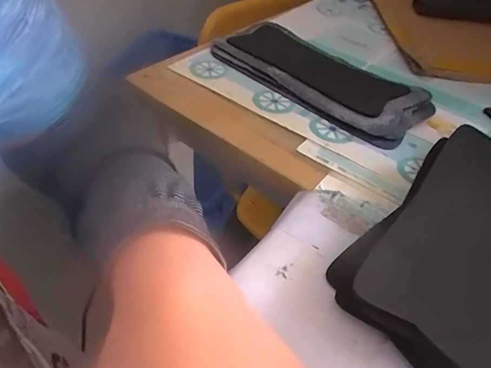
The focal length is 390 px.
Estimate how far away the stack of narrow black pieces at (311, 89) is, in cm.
39.9
